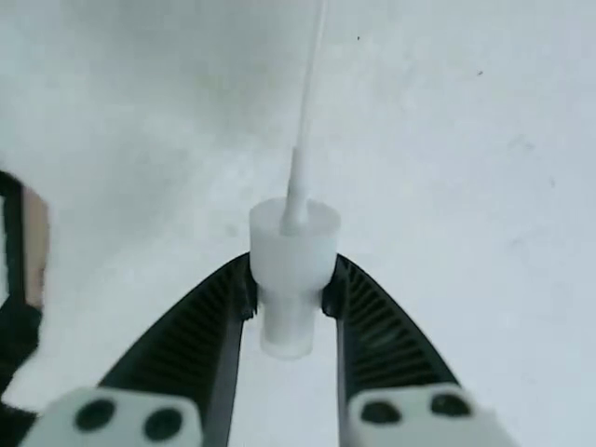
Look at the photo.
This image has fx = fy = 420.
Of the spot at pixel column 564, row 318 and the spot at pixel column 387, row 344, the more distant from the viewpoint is the spot at pixel column 564, row 318.
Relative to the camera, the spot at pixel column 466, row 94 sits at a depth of 17.5cm.
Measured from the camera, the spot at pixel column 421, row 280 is 21.2cm away.
